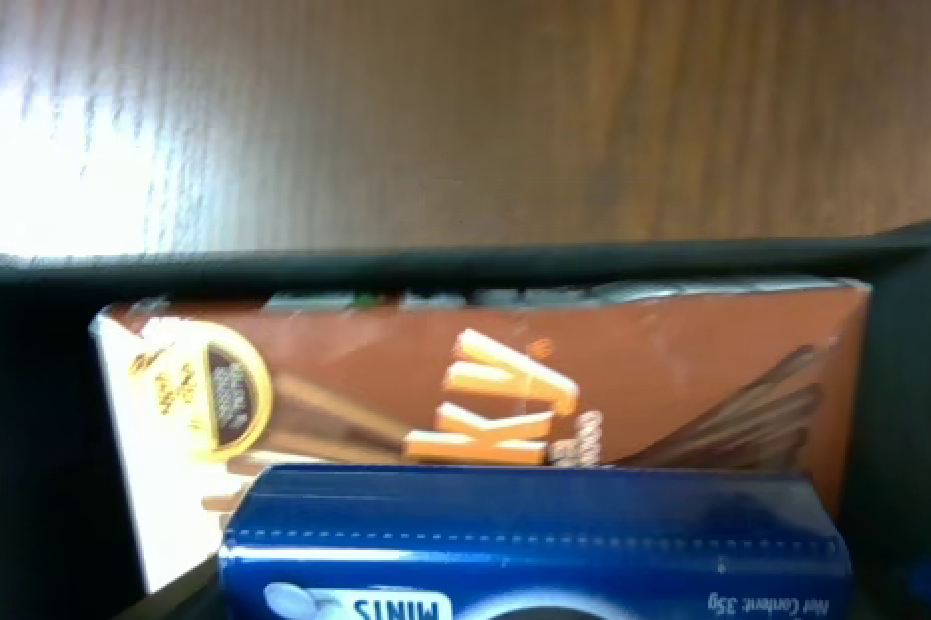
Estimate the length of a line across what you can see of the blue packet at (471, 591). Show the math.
Real size ~ 7.3 cm
Opposite edges: (226, 591), (848, 591)
Size in the image = 848 - 226 = 622 px
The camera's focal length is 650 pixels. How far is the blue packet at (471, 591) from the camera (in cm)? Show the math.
Distance from the camera = focal length * real size / size in the image = 650 * 7.3 / 622 = 7.6 cm
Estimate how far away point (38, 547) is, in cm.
12.4
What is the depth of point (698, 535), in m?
0.076
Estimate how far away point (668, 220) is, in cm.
20.2
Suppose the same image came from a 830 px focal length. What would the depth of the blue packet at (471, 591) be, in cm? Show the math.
Distance from the camera = focal length * real size / size in the image = 830 * 7.3 / 622 = 9.7 cm
